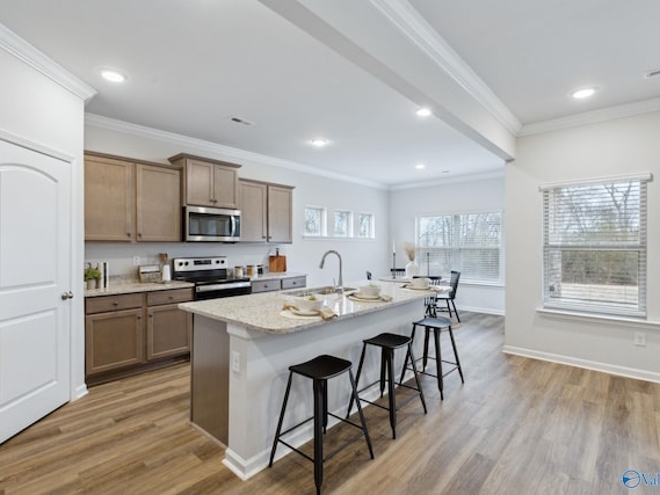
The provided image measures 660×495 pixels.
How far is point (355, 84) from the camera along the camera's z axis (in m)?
3.03

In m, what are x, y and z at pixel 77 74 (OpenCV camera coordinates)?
(-2.04, -1.39, 2.78)

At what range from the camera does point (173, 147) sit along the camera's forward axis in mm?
4372

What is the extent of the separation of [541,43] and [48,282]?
399 centimetres

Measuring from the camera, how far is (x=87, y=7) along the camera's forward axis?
2.02 m

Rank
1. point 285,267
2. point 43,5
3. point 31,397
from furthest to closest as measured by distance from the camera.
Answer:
point 285,267, point 31,397, point 43,5

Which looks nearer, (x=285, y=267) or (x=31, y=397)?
(x=31, y=397)

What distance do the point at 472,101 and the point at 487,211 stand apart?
13.7 feet

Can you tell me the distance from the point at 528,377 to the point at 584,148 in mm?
2481

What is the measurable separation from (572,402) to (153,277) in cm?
436

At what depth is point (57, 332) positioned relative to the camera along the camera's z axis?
2724 mm

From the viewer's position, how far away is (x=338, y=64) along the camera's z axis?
106 inches

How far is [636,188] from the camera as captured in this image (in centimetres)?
358

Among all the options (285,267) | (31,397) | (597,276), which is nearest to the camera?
(31,397)

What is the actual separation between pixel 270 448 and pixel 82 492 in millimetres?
1009

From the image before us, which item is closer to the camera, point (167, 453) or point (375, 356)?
point (167, 453)

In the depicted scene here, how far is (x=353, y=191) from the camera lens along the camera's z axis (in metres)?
7.30

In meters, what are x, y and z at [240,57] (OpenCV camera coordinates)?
(-0.66, -1.41, 2.59)

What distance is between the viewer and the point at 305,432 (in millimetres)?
2373

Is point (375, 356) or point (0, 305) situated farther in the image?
point (375, 356)

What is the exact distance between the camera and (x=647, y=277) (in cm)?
351

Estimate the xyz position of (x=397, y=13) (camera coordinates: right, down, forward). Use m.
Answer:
(0.39, -1.35, 2.04)

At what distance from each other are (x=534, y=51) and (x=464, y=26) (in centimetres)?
70
